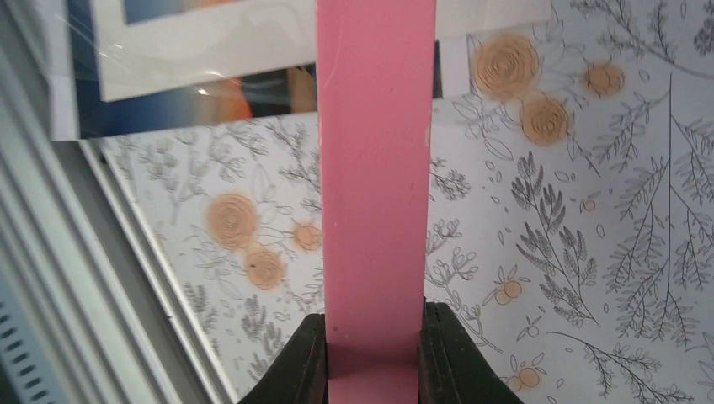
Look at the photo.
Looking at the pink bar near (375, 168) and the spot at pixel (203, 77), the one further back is the spot at pixel (203, 77).
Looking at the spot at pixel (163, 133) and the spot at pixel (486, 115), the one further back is the spot at pixel (163, 133).
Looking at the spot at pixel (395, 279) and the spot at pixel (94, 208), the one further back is the spot at pixel (94, 208).
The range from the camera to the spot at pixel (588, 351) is 219 mm.
